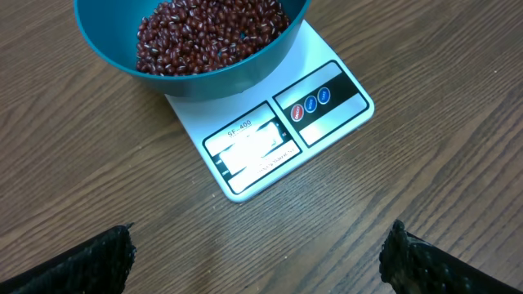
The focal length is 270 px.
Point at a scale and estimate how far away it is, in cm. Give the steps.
Pixel: (260, 130)
Edge pixels: (199, 152), (343, 62)
Apparent span = √((343 - 199)² + (152 - 62)²) = 170 px
Physical span ≈ 15.2 cm
Distance from the camera = focal length × physical span / apparent span = 270 × 15.2 / 170 = 24.1 cm
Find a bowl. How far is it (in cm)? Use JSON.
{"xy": [108, 17], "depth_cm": 20.0}
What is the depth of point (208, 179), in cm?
23.8
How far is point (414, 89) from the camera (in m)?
0.25
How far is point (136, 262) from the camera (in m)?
0.22
